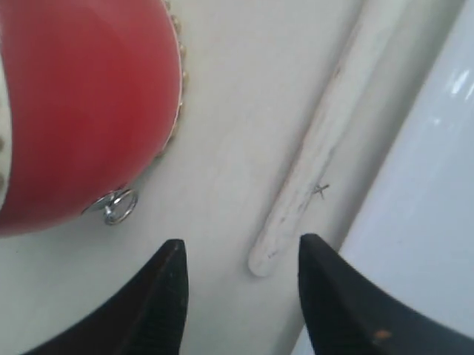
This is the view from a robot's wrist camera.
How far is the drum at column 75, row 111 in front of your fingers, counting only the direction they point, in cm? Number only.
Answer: 0.8
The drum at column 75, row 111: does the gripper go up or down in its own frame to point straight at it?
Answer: up
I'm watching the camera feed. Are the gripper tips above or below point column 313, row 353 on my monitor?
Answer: Above
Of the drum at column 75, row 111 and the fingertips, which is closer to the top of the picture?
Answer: The drum at column 75, row 111
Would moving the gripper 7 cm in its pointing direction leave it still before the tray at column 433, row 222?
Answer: No
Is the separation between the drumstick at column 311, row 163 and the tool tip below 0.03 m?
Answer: No
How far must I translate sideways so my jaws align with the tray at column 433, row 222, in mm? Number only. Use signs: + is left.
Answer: -77
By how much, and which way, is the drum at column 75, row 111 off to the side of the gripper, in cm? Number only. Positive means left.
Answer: 4.9
